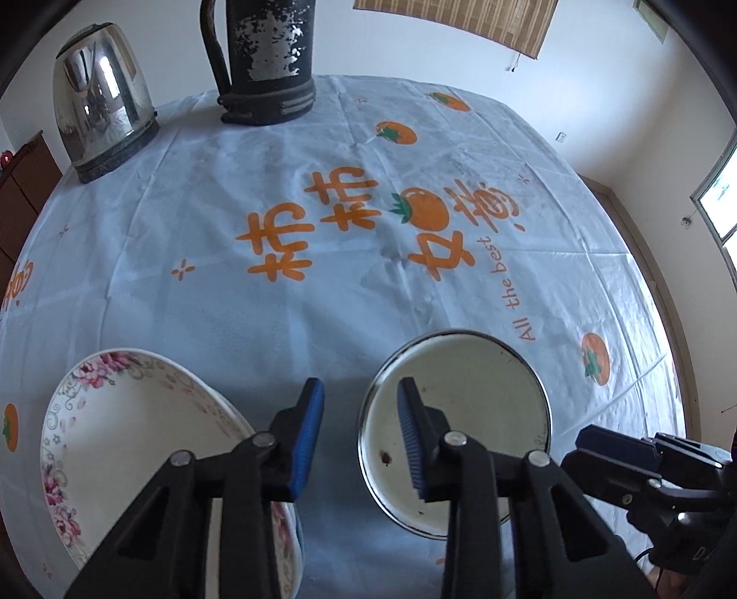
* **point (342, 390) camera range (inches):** 7
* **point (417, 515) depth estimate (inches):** 4
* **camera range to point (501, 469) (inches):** 3
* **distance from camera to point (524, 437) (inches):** 5
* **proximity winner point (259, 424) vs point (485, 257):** point (259, 424)
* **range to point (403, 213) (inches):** 9
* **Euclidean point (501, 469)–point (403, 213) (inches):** 9
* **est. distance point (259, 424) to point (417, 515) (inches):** 4
